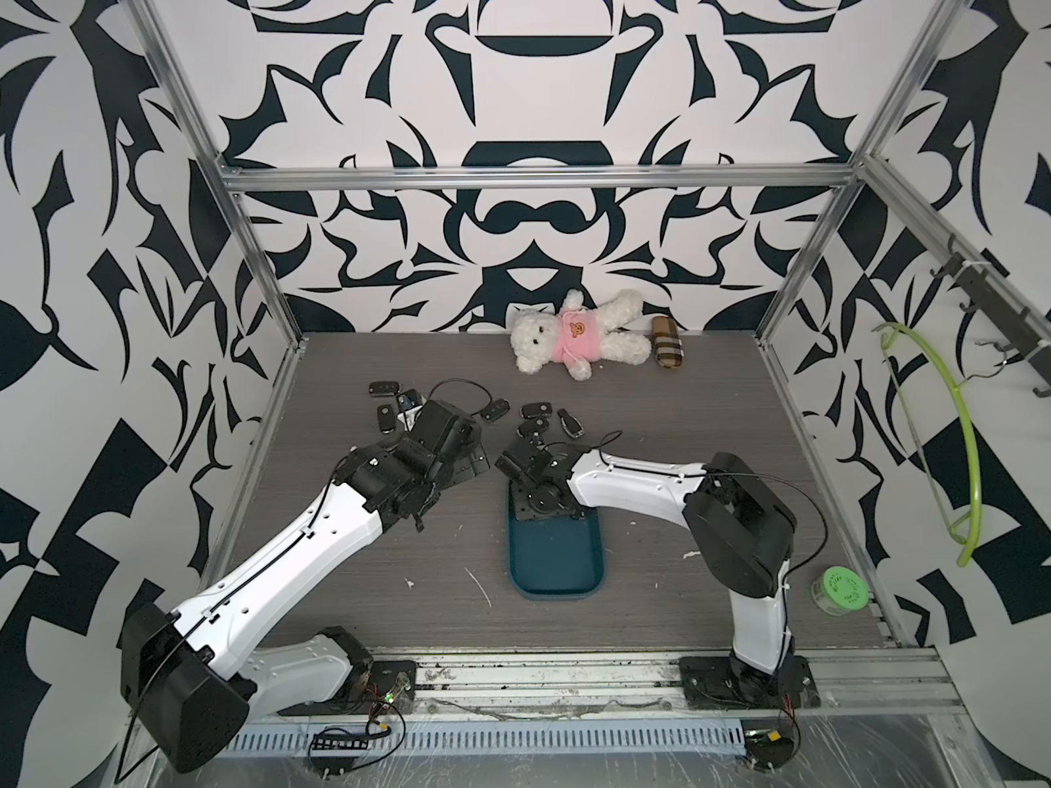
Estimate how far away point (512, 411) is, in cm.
107.9
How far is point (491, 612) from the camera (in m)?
0.827
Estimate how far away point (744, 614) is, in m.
0.592
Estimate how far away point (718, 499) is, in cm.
55.6
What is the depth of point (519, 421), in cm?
106.1
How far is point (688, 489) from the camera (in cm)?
52.8
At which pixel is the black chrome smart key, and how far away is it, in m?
(570, 423), 1.051 m
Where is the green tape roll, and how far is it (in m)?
(838, 591), 0.805 m
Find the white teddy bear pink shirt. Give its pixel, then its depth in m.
(579, 336), 1.112 m
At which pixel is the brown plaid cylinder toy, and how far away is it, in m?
(669, 348), 1.160 m
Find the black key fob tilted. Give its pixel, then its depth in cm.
(493, 410), 106.3 cm
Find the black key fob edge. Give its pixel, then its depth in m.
(529, 411), 1.065 m
